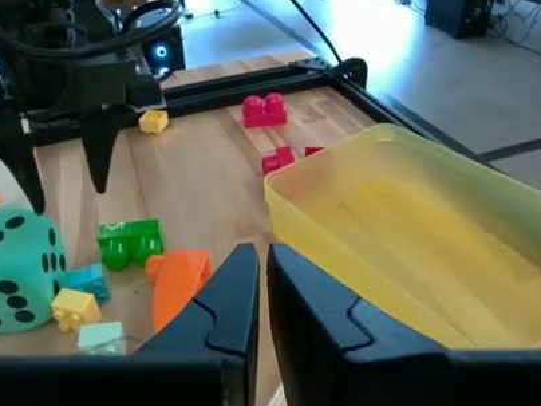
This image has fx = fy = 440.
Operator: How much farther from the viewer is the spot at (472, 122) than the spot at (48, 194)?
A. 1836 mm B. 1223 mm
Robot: A
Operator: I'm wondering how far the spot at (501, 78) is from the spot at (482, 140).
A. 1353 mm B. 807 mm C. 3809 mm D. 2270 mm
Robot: B
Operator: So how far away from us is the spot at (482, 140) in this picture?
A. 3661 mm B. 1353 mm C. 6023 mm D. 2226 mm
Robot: D
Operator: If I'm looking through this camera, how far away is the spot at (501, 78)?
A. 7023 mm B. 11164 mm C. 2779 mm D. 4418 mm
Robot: C
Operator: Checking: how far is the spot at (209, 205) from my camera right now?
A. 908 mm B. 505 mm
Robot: B
